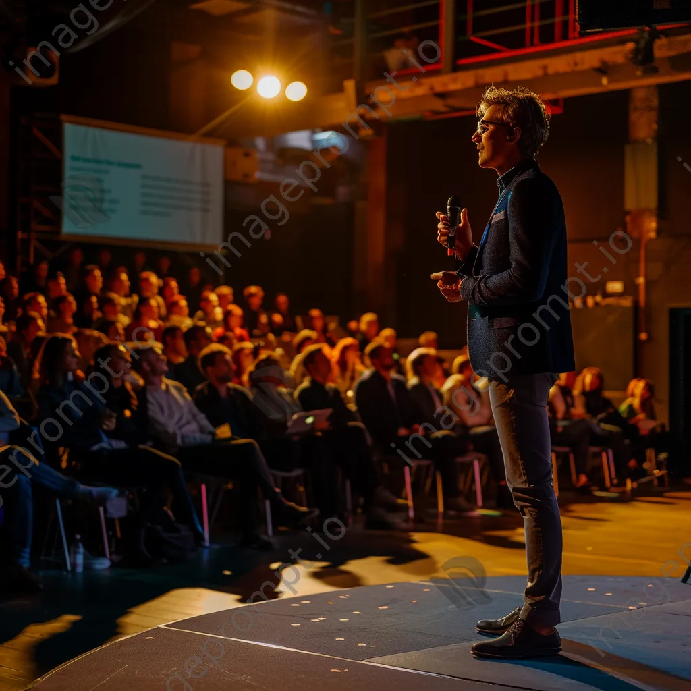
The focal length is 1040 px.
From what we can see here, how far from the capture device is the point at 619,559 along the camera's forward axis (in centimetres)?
551

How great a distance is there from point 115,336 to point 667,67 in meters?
5.06

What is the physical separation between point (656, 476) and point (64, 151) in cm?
717

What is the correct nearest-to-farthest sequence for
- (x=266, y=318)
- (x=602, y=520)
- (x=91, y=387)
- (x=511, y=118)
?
(x=511, y=118), (x=91, y=387), (x=602, y=520), (x=266, y=318)

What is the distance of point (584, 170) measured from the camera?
13000 millimetres

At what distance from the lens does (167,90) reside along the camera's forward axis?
45.5 ft

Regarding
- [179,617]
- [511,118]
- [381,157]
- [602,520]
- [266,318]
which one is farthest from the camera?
[381,157]

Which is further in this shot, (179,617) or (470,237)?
(179,617)

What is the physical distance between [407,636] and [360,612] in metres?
0.42

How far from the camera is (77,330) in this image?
759 cm

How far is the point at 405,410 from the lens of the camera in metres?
7.95

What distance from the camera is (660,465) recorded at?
10227 millimetres

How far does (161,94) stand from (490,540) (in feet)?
30.9

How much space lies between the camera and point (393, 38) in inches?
551

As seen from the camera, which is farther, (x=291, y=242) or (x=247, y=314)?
(x=291, y=242)

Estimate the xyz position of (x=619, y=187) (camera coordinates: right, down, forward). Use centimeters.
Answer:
(335, -194, 1273)

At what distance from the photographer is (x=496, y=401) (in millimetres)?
2873

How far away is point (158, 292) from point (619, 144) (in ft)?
19.1

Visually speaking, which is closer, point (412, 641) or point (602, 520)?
point (412, 641)

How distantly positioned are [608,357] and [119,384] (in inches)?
294

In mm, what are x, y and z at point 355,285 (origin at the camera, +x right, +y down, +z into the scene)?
(158, -913, 15734)

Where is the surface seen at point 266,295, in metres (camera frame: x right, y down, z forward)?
(-1.20, -0.76, 15.91)

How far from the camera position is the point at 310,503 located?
7352mm
